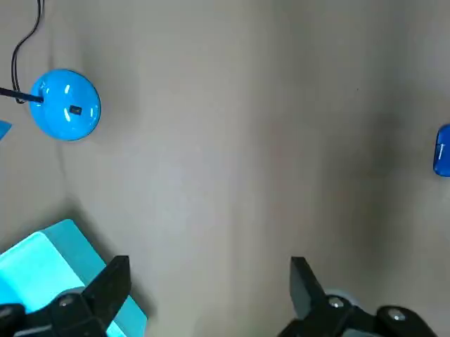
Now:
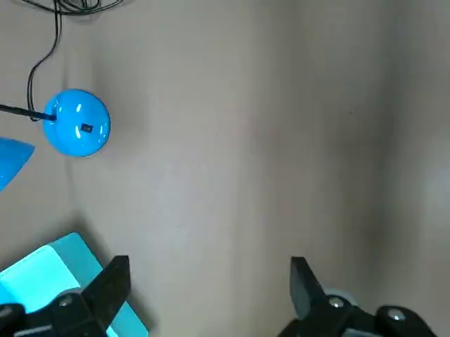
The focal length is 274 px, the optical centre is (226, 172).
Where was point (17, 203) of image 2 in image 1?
[7, 190]
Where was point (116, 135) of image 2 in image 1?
[107, 118]
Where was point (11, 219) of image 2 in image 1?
[1, 206]
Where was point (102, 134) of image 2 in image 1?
[92, 117]
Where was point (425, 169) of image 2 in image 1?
[430, 150]
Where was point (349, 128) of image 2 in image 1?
[351, 108]
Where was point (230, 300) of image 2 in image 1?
[228, 286]
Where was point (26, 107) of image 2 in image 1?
[11, 88]
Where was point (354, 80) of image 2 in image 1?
[356, 56]
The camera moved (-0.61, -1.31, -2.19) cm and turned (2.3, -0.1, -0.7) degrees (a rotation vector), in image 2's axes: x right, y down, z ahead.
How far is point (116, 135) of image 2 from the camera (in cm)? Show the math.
In image 1: (107, 118)
Lens distortion: small
Corrected for the turn = (107, 118) rotated by (-2.3, 0.1, 0.7) degrees = (109, 128)
Shift in x = 109 - 116 = -7 px, too small to triangulate
Depth ≈ 58.9 cm
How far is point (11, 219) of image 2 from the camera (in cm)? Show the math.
In image 1: (1, 206)
Lens distortion: small
Corrected for the turn = (1, 206) rotated by (-2.3, 0.1, 0.7) degrees = (0, 214)
Shift in x = 0 - 11 = -11 px
Pixels from centre = 0 - 226 = -226 px
Depth = (focal length · move right - pixels from centre · move ahead) / shift = (274 · (-0.61) - (-226) · (-2.19)) / (-11) = (-167.14 - 494.94) / (-11) = -662.08 / (-11) = 60.2 cm
